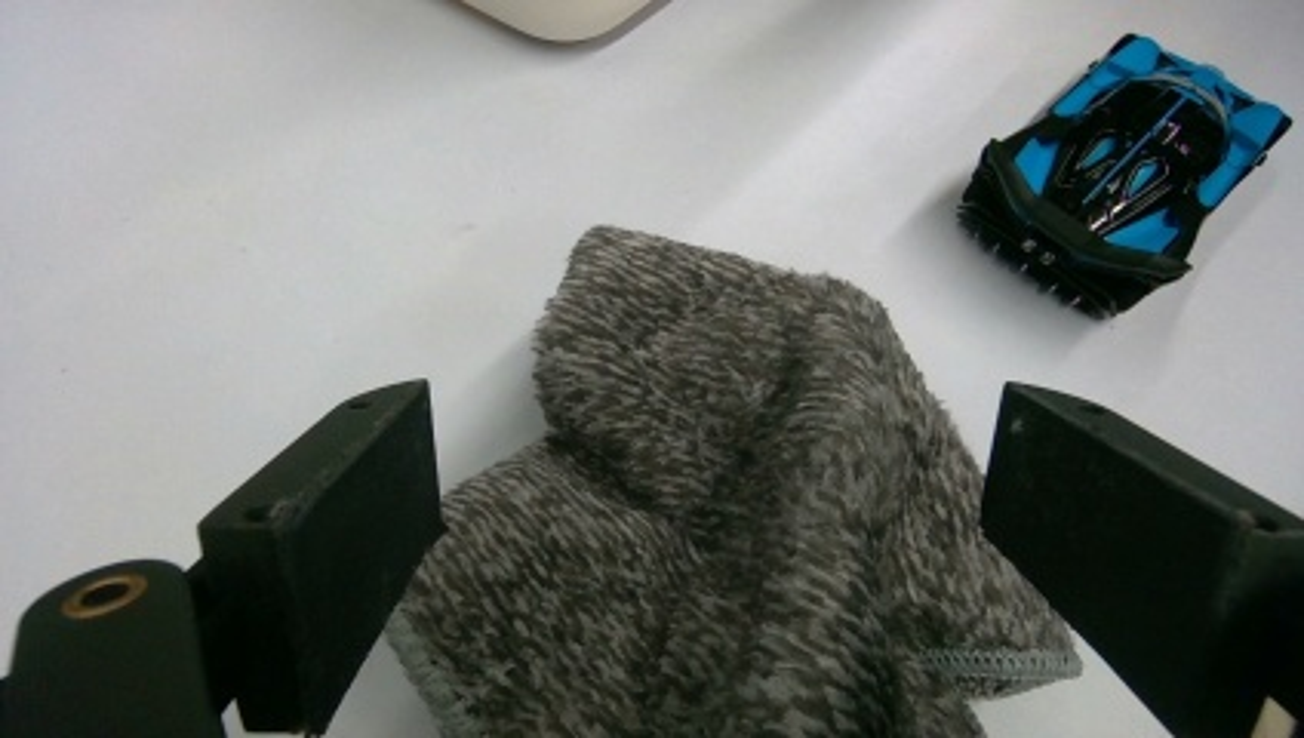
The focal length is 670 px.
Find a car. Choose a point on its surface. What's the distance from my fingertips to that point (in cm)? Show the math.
Where the fingertips would meet: at (708, 413), depth ≈ 11.4 cm
Car: at (1093, 192), depth ≈ 20.9 cm
Ahead = object depth - fingertip depth = 20.9 - 11.4 = 9.5 cm
Right of the fingertips ≈ 13.0 cm
Down from the fingertips ≈ -6.3 cm
Total distance = √(ahead² + right² + down²) = √(9.5² + 13.0² + (-6.3)²) = 17.3 cm
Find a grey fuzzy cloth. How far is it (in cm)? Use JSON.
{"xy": [711, 573], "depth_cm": 13.1}
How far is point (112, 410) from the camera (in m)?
0.187
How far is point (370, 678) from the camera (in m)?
0.158
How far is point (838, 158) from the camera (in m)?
0.250
